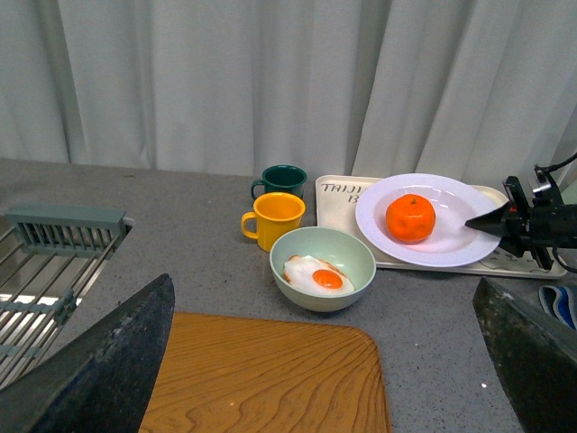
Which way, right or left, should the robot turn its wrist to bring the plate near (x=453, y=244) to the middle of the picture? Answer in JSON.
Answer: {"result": "right"}
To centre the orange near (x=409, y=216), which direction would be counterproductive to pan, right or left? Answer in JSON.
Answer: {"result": "left"}
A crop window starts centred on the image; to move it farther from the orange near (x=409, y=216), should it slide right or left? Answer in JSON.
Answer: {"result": "left"}
